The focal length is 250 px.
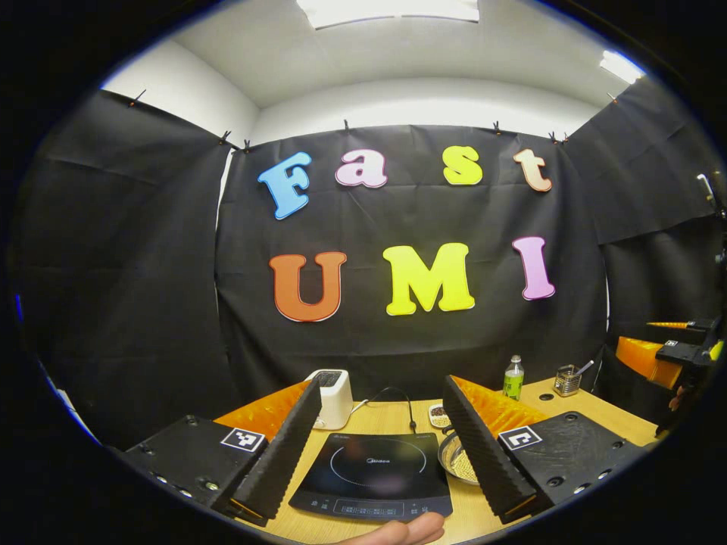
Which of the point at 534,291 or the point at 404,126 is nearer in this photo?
the point at 534,291

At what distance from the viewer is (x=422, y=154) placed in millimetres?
958

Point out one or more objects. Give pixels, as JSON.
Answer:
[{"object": "cooktop", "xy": [375, 474]}]

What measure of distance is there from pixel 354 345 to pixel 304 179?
84.0 centimetres

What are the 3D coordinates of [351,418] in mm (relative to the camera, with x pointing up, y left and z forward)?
(-523, 49, 639)

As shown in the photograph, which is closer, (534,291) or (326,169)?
(534,291)

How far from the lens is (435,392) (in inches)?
31.90

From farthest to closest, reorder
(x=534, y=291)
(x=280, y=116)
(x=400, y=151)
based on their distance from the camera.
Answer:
(x=280, y=116)
(x=400, y=151)
(x=534, y=291)

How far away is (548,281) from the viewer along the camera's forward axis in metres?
0.78

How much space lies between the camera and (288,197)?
1.01m

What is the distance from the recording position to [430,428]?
52.8cm

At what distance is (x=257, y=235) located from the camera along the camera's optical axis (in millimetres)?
997

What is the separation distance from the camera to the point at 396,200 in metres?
0.95

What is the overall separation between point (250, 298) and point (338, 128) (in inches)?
44.41

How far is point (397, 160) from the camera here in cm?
97.0

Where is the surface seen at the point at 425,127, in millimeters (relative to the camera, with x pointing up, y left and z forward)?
(825, -285, 975)

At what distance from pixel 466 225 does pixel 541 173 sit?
0.54m

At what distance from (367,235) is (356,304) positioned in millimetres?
309
